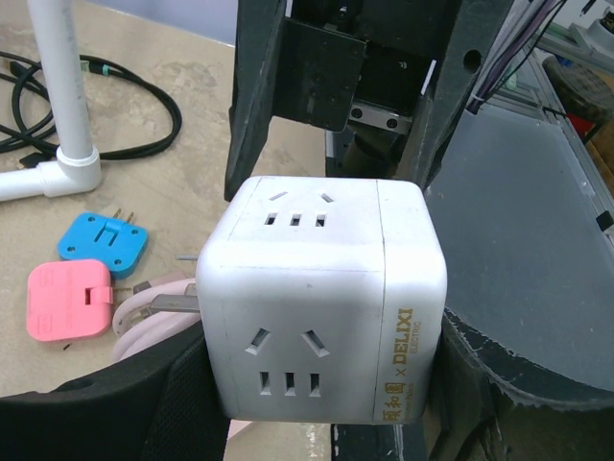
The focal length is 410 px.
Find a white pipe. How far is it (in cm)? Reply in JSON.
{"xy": [67, 177], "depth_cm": 38.9}
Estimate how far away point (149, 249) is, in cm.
40.8
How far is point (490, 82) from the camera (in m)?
0.771
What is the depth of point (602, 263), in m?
0.672
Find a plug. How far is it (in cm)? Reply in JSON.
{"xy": [104, 239], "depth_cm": 38.0}
